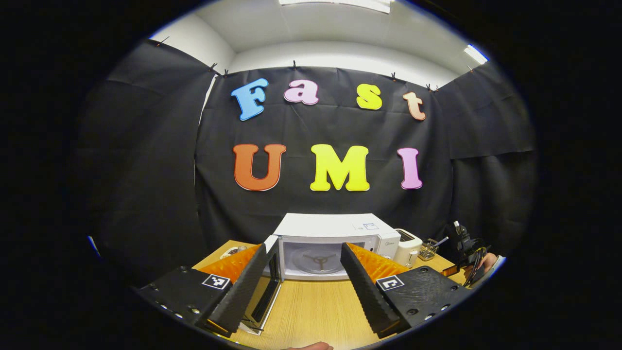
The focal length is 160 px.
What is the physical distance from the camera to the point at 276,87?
0.86m

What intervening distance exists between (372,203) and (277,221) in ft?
1.80

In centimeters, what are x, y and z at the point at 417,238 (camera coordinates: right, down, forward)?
(45.3, 28.7, 48.0)

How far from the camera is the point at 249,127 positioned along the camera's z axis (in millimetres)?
838

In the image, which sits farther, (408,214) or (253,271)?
(408,214)

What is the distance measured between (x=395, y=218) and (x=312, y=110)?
903 mm

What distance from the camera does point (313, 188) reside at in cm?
85.2

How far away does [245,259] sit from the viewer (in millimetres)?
105

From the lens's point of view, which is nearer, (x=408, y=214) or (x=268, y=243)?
(x=268, y=243)

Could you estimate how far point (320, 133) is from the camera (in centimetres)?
86.7

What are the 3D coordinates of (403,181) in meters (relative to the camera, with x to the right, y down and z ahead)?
(0.575, 0.025, 0.816)

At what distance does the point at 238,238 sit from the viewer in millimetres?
809

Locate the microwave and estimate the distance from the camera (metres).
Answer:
[335, 237], 0.422 metres

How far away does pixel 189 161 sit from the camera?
0.70m

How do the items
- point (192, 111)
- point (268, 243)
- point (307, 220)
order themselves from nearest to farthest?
point (268, 243), point (307, 220), point (192, 111)

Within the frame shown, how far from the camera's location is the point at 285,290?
1.279 ft

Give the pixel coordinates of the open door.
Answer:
[269, 286]

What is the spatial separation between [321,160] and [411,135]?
64.3 cm

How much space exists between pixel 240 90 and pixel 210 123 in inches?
13.03
